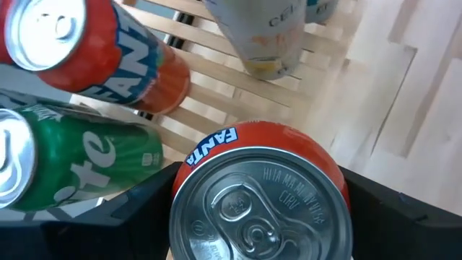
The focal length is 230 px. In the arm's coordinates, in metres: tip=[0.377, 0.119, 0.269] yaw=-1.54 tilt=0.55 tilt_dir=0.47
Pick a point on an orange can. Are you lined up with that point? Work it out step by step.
Orange can: at (260, 206)
Going straight down, the gripper lands at: (254, 172)
Offset right in the image ≈ 0.007 m
Offset up in the image ≈ -0.010 m
Image right, in the arm's axes = (cos(yaw), sin(yaw)) = (cos(-1.54), sin(-1.54)) = (0.031, -1.000)
Image up, in the arm's axes = (-sin(yaw), cos(yaw)) = (1.000, 0.031)
Move = offset right * image right + offset up * image up = 0.007 * (0.031, -1.000) + (-0.010) * (1.000, 0.031) = (-0.010, -0.007) m
Target = tip + move = (0.377, 0.119) + (-0.010, -0.007) = (0.367, 0.112) m
Distance to move = sqrt((-0.010)^2 + (-0.007)^2) = 0.012 m
Lined up (within 0.02 m)? 0.012 < 0.02, so yes
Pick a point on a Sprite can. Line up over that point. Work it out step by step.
Sprite can: at (77, 155)
Going straight down, the gripper lands at: (254, 172)
Offset right in the image ≈ -0.104 m
Offset up in the image ≈ 0.009 m
Image right, in the arm's axes = (cos(yaw), sin(yaw)) = (cos(-1.54), sin(-1.54)) = (0.031, -1.000)
Image up, in the arm's axes = (-sin(yaw), cos(yaw)) = (1.000, 0.031)
Move = offset right * image right + offset up * image up = -0.104 * (0.031, -1.000) + 0.009 * (1.000, 0.031) = (0.006, 0.104) m
Target = tip + move = (0.377, 0.119) + (0.006, 0.104) = (0.383, 0.223) m
Distance to move = sqrt(0.006^2 + 0.104^2) = 0.104 m
Already lined up (within 0.02 m)? 0.104 >= 0.02, so no
